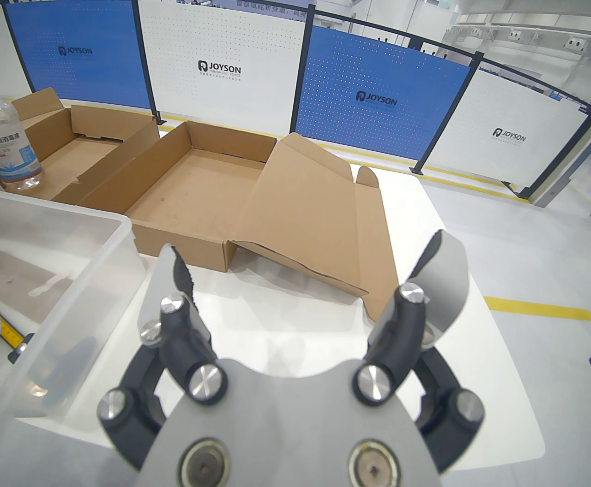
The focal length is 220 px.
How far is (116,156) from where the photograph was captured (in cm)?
38.2

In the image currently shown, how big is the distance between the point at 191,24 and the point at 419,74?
2.012 meters

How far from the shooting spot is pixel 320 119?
7.312 ft

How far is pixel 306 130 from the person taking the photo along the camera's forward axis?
2.323 meters

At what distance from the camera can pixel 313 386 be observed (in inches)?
2.29

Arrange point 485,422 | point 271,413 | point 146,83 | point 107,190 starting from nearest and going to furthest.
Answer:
point 271,413
point 485,422
point 107,190
point 146,83

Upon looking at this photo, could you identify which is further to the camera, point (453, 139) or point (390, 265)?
point (453, 139)

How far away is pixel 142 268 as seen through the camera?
283mm

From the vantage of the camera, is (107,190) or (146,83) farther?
(146,83)

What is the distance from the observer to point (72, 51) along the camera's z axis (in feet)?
6.058

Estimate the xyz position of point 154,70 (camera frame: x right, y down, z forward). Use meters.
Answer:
(-1.345, -1.569, 1.996)

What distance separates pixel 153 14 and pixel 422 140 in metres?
2.752

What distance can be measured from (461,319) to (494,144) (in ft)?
9.188

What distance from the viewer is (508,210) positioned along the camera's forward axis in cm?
215.3

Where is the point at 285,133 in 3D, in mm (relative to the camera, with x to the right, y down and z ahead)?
(-106, -1078, 2365)

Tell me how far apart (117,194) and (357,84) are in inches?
88.70

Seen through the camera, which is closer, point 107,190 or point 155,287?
point 155,287

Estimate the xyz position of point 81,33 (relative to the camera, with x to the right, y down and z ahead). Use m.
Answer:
(-1.968, -1.845, 1.751)

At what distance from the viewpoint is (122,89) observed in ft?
6.912

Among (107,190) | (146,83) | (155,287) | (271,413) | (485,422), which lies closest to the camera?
(271,413)

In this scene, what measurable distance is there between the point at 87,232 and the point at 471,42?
4.032 m

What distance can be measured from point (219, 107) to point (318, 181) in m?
2.284

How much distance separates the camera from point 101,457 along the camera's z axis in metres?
0.168
